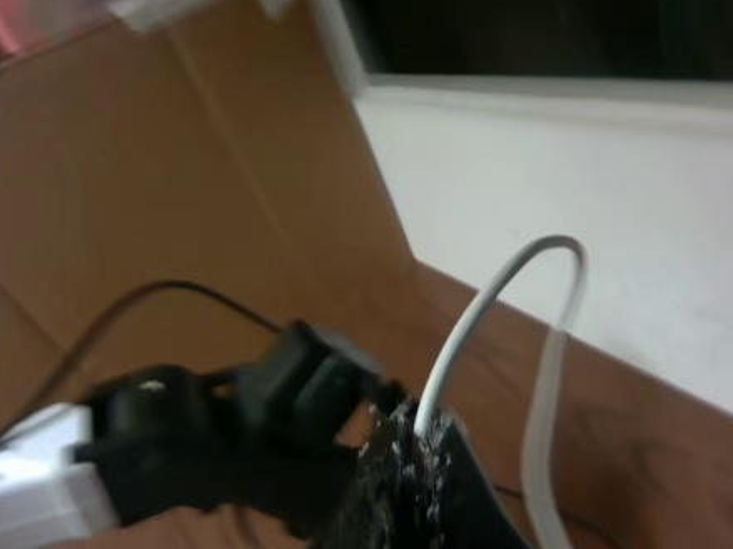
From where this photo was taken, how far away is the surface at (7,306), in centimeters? approximately 83.6 centimeters
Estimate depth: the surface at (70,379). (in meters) approximately 0.910 meters
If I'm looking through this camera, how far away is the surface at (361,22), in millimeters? approximately 917 millimeters
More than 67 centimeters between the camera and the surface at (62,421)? no
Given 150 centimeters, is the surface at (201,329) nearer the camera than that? yes
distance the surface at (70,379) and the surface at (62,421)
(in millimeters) approximately 680 millimeters
